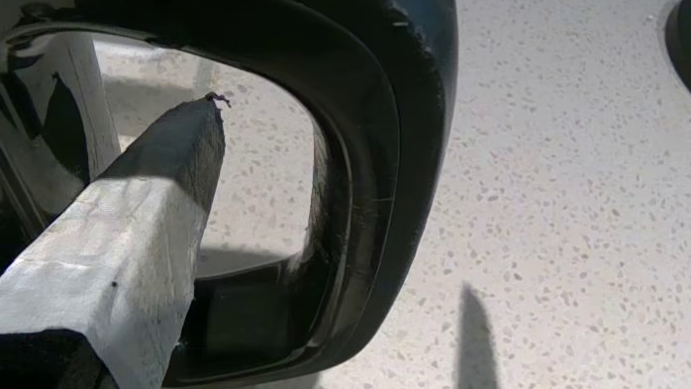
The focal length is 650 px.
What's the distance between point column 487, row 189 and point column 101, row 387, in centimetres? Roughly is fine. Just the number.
26
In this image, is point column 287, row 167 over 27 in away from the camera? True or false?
False.
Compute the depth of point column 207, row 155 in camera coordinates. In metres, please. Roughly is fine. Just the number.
0.12
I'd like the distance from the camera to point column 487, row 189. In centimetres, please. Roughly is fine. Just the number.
32
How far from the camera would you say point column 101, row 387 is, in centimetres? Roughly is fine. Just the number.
8
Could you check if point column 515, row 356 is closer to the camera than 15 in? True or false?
True.
